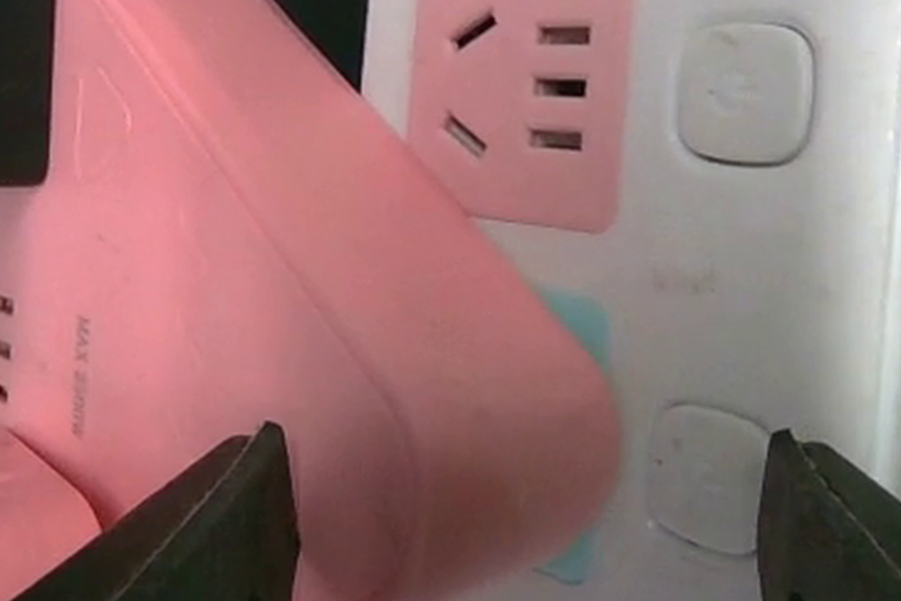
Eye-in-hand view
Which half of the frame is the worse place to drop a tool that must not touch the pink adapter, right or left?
left
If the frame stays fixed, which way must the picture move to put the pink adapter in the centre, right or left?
right
